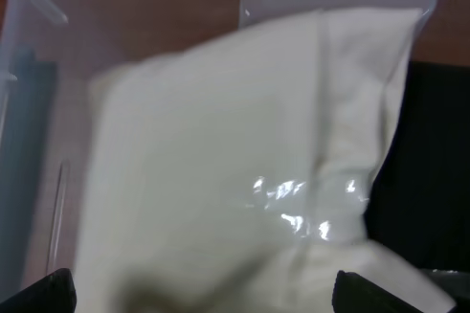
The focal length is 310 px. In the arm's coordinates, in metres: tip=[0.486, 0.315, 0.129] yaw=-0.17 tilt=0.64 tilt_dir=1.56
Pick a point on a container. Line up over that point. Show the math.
Container: pixel (68, 37)
Where the gripper would land: (229, 261)
Offset right in the picture ~ -0.151 m
Offset up in the picture ~ 0.191 m
Picture right, in the arm's axes = (cos(yaw), sin(yaw)) = (cos(-0.17), sin(-0.17)) = (0.986, -0.169)
Picture up, in the arm's axes = (-sin(yaw), cos(yaw)) = (0.169, 0.986)
Move = offset right * picture right + offset up * picture up = -0.151 * (0.986, -0.169) + 0.191 * (0.169, 0.986) = (-0.117, 0.214) m
Goal = tip + move = (0.486, 0.315) + (-0.117, 0.214) = (0.369, 0.529) m
Distance to move = sqrt((-0.117)**2 + 0.214**2) = 0.244 m
Lined up already (within 0.02 m)? 0.244 >= 0.02, so no
